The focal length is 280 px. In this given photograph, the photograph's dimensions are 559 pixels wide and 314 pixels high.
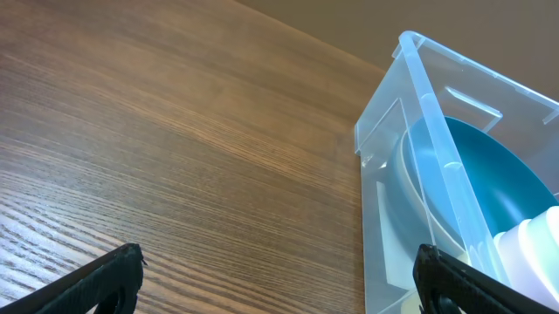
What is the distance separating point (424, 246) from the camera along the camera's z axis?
0.091 m

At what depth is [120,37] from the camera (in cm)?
35.4

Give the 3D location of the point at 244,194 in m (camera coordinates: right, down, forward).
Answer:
(-0.035, 0.035, 0.267)

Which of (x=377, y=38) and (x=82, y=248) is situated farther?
(x=377, y=38)

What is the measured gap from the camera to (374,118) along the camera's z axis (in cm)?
34.3

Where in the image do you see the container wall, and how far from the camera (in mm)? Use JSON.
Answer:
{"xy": [397, 183], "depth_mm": 275}

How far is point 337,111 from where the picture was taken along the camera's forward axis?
422 millimetres

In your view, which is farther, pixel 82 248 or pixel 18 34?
pixel 18 34

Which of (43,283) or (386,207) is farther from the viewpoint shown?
(386,207)

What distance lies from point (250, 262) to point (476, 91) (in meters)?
0.351

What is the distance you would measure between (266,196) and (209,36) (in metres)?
0.287

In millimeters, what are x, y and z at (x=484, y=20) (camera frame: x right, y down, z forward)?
(368, -249, 507)

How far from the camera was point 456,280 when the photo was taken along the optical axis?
7.3cm

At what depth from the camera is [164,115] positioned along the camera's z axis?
0.967 ft

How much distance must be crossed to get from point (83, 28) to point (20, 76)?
111 millimetres

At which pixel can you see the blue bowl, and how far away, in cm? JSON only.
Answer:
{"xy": [489, 174], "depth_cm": 35.4}

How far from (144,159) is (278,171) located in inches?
5.10

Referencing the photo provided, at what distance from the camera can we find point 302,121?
374 millimetres

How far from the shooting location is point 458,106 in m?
0.375
